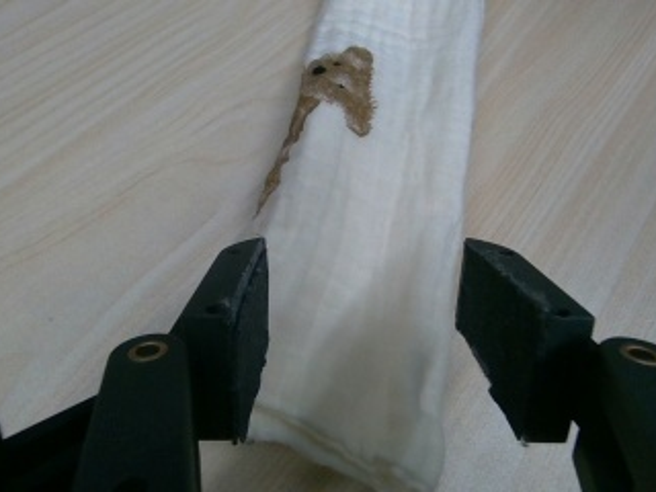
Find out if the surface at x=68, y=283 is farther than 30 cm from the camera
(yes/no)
No.
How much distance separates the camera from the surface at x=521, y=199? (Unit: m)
0.169 m, roughly.
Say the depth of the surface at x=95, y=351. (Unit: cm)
Around 13.1 cm.
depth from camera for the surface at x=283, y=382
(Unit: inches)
I'd say 3.9 in.
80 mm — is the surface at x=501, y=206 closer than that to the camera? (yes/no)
No.
